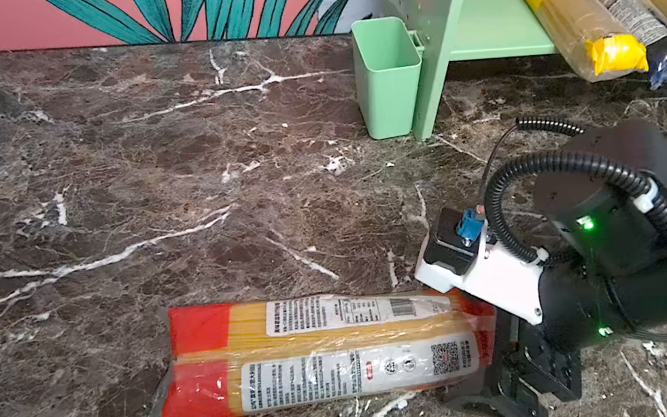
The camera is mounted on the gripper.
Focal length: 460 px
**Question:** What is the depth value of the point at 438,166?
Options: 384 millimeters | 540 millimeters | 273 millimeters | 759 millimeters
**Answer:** 540 millimeters

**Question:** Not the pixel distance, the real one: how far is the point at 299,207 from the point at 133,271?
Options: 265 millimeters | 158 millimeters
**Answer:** 158 millimeters

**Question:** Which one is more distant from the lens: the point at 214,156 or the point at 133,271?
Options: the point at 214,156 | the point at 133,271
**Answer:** the point at 214,156

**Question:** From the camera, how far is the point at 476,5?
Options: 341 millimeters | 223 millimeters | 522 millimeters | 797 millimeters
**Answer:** 522 millimeters

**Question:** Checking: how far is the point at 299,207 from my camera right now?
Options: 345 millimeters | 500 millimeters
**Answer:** 500 millimeters

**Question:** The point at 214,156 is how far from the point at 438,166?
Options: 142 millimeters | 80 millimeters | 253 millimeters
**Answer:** 253 millimeters

